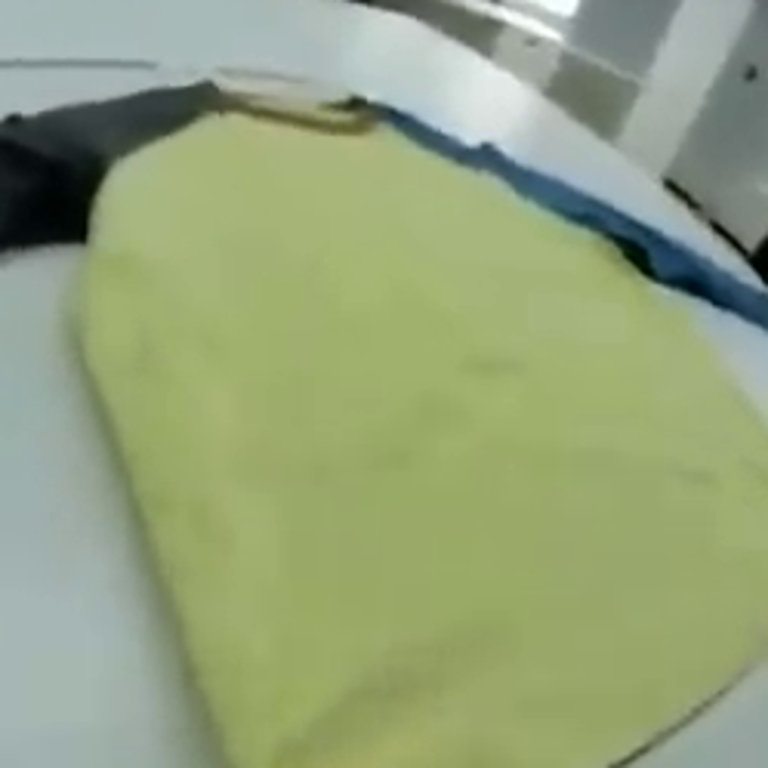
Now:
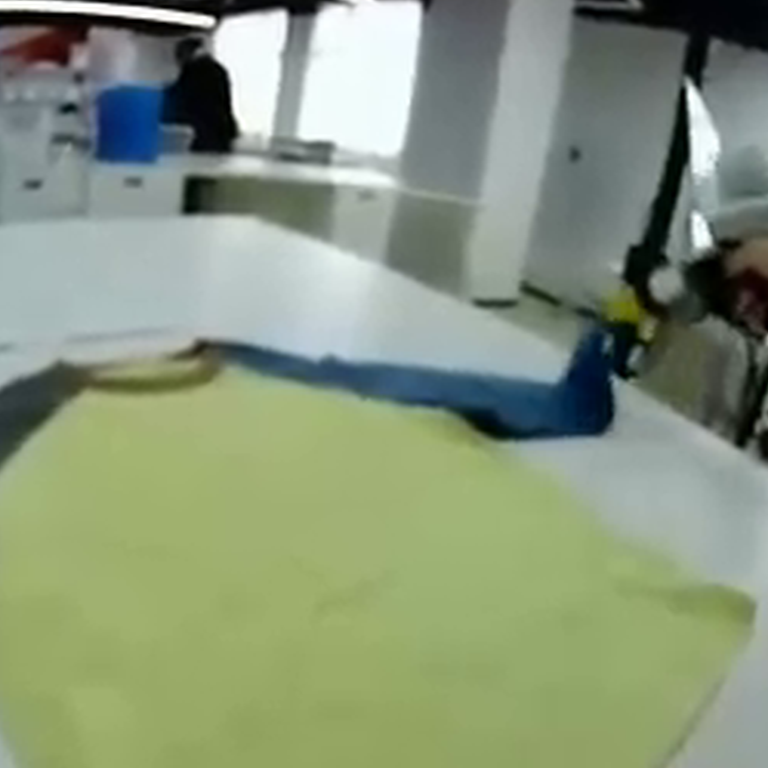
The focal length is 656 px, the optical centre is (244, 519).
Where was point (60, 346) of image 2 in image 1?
[206, 72]
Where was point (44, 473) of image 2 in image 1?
[176, 167]
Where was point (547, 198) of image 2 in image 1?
[711, 104]
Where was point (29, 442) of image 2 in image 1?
[162, 141]
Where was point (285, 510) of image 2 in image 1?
[432, 262]
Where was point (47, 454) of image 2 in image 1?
[184, 153]
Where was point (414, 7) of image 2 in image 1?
out of view
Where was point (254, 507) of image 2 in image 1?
[400, 249]
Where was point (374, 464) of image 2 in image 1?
[527, 251]
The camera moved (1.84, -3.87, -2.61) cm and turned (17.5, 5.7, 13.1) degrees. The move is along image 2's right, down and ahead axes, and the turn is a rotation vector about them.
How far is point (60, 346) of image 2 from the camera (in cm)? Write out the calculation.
In image 1: (206, 72)
Lens distortion: too large to triangulate
Depth ~ 51.3 cm
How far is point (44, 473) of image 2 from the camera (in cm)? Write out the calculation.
In image 1: (176, 167)
Lens distortion: too large to triangulate
Depth ~ 34.4 cm
